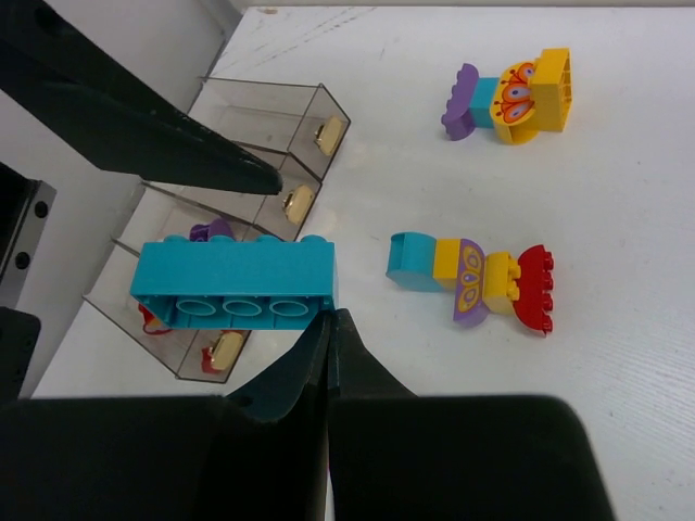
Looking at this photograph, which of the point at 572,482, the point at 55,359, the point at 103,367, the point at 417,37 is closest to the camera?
the point at 572,482

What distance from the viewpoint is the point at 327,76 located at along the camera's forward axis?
1.716ft

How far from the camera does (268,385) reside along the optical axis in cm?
8.3

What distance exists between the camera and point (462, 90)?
385 mm

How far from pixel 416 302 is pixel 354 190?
0.142 metres

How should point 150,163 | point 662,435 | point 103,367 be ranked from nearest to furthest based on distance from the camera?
1. point 150,163
2. point 662,435
3. point 103,367

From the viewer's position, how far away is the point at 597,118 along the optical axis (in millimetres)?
353

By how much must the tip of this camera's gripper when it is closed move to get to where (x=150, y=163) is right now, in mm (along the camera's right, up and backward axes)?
(-68, 56, -8)

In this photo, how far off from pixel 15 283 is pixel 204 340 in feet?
0.965

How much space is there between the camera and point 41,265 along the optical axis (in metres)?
0.635

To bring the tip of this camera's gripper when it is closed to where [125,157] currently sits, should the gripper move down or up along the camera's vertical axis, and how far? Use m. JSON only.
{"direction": "up", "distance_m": 0.058}

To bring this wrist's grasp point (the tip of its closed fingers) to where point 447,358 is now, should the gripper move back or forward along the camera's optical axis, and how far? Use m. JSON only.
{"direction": "forward", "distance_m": 0.199}

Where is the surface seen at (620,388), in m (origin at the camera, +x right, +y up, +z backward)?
(0.184, -0.084, -0.287)

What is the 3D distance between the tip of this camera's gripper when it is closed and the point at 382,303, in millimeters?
245

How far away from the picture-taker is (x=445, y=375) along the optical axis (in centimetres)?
34.5

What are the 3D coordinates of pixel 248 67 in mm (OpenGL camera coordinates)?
(-145, 279, -607)

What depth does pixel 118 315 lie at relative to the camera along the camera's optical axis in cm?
53.4

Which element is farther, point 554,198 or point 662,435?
point 554,198

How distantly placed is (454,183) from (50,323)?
0.656 meters

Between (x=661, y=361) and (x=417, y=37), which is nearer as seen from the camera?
(x=661, y=361)

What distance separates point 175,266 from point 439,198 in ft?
0.995

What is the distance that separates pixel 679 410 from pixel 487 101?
0.271 m

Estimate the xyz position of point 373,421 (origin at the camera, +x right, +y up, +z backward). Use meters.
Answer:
(0.002, -0.012, -0.033)

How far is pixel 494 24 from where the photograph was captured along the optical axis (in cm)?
43.1

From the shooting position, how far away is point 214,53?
2.484ft

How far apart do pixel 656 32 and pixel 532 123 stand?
0.408 feet

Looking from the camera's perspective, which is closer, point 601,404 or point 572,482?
point 572,482
